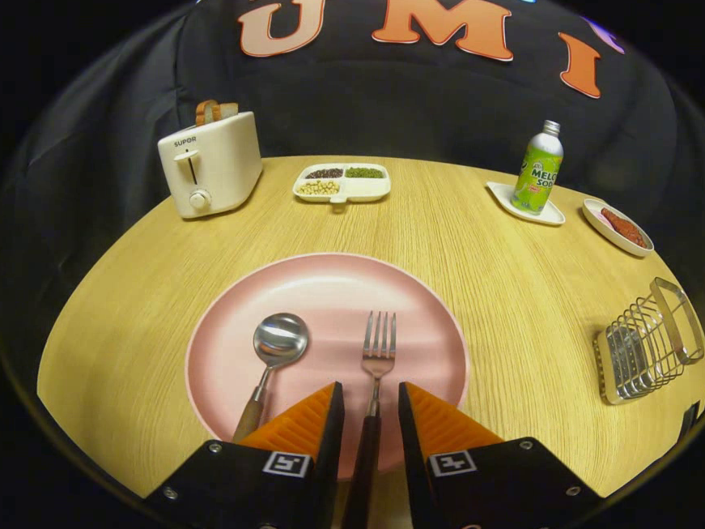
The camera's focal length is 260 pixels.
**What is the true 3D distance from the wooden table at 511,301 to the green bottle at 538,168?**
My estimate is 27.3 cm.

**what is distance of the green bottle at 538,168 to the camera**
That's 32.0 cm.

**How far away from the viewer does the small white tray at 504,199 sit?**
41.1 cm, roughly.

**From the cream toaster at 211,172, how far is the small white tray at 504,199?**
Just about 48.3 cm.

